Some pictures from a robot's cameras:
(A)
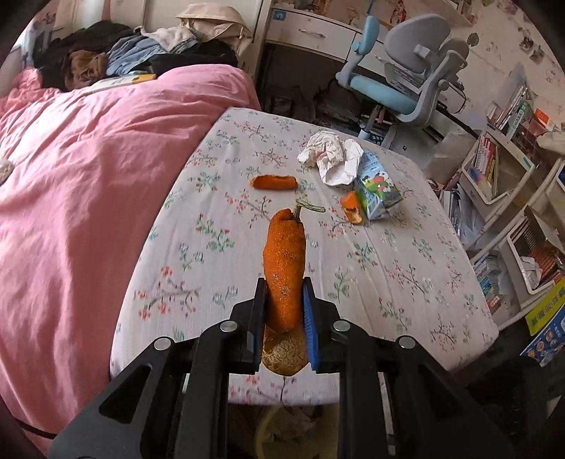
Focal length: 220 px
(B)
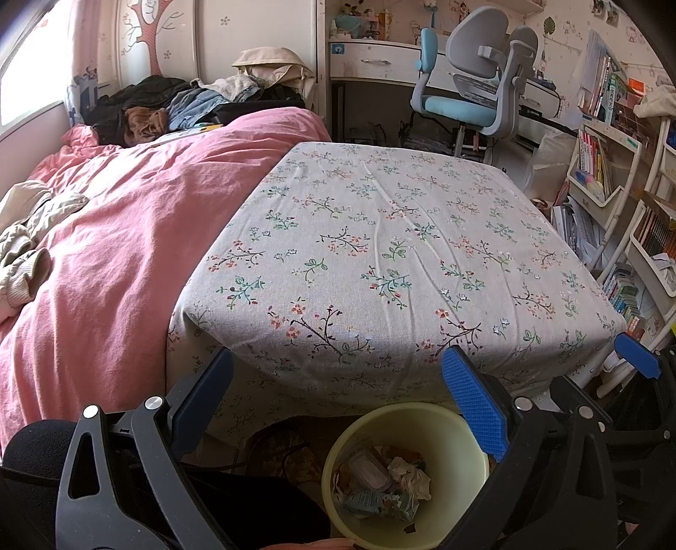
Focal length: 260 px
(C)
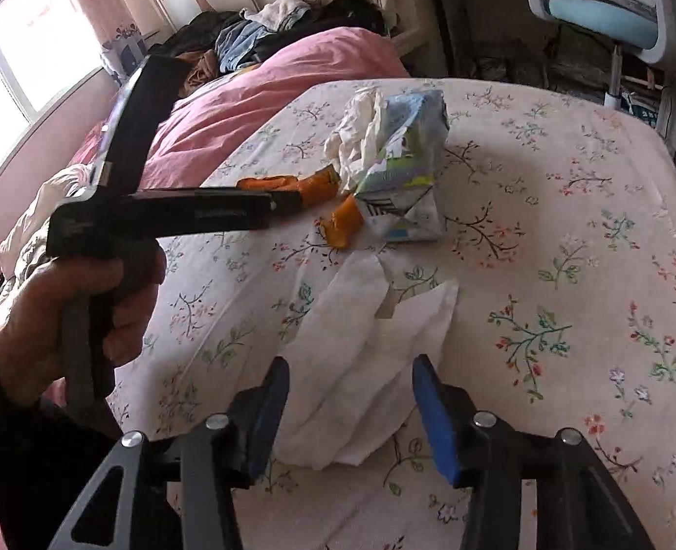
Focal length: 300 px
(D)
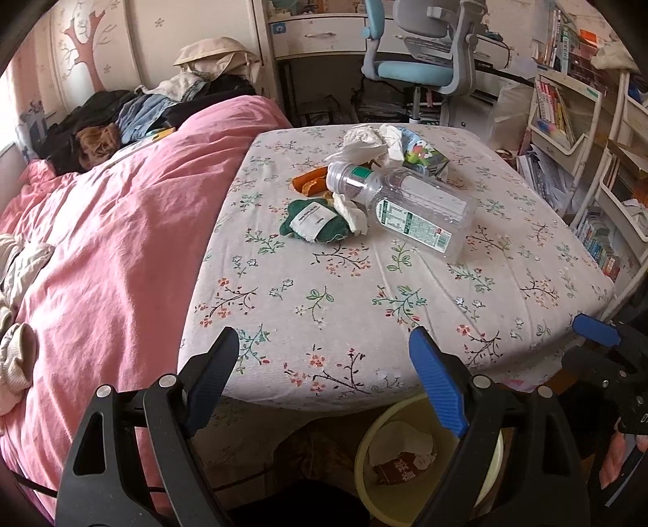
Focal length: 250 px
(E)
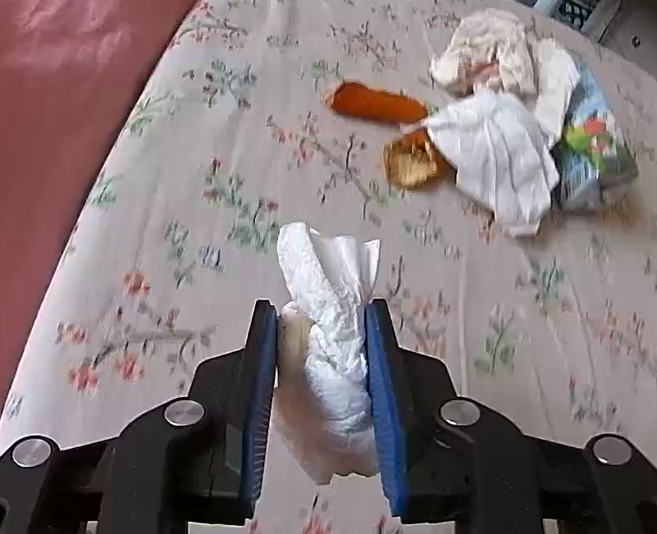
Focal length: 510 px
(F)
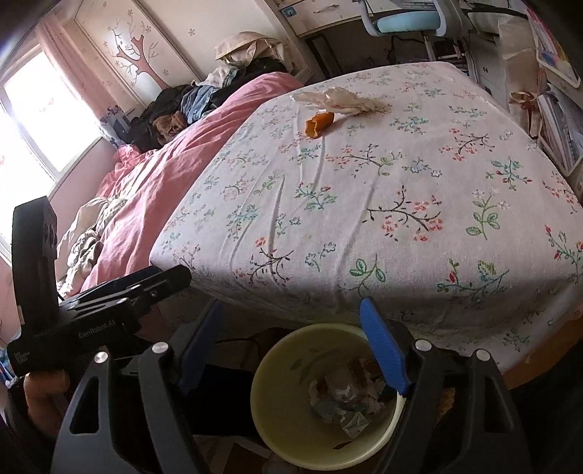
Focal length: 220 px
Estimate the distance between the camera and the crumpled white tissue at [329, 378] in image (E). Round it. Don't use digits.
eleven centimetres
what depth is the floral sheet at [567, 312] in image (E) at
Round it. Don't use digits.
twenty-six centimetres
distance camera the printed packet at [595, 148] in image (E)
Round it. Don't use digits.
twenty-seven centimetres
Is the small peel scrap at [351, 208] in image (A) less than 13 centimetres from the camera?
no
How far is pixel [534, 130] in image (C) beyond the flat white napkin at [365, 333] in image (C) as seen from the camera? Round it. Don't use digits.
five centimetres
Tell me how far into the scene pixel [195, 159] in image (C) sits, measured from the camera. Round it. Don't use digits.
thirty-five centimetres
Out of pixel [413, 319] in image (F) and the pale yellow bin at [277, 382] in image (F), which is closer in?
pixel [413, 319] in image (F)
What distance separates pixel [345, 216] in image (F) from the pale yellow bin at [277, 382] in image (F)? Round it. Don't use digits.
thirty centimetres
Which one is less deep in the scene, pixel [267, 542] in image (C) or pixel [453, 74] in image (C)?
pixel [267, 542] in image (C)
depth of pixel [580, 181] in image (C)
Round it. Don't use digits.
sixteen centimetres
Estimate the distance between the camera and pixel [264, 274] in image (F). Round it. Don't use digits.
seventeen centimetres
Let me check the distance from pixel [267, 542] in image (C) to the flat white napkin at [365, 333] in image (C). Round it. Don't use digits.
thirteen centimetres
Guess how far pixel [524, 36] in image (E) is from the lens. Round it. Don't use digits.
thirty centimetres
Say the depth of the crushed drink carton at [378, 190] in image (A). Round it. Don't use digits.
twenty-seven centimetres
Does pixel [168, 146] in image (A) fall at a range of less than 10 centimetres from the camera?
no
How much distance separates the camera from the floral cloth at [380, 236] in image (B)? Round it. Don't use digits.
twenty-eight centimetres
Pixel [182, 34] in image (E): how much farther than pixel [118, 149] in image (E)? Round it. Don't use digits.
five centimetres
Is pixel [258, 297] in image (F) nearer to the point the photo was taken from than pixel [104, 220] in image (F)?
yes
